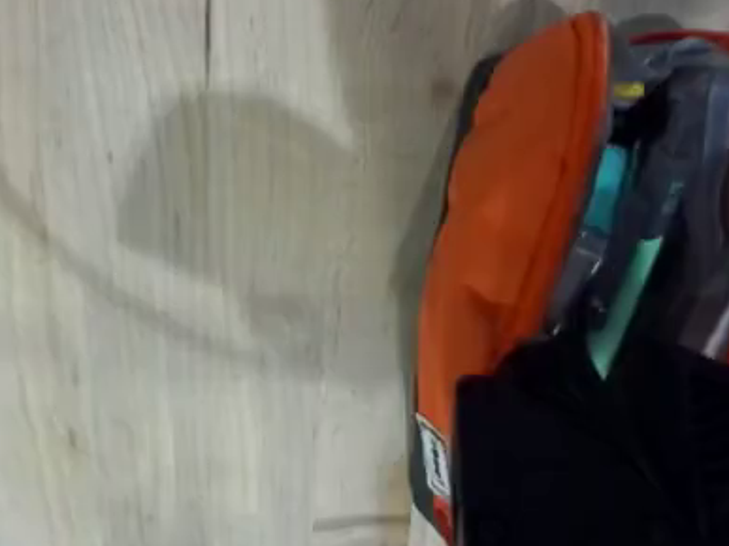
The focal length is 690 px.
Is the gap between the camera and the surface at (x=502, y=317) smaller than 4 in? Answer yes or no.
Answer:
No.
What is the distance between the camera and the surface at (x=483, y=34) in inches?
Answer:
9.9 in.
distance from camera to the surface at (x=138, y=266) in inches?
Answer:
10.8 in.
Please compute the straight-line distance between the surface at (x=149, y=541) and the surface at (x=355, y=296). In inches, please.
Answer:
5.8 in.
how far behind the surface at (x=145, y=179), depth-wise, is the surface at (x=149, y=541) in inches?
Answer:
2.1 in.
What's the distance from my viewpoint to the surface at (x=76, y=72) in inches?
Answer:
9.8 in.
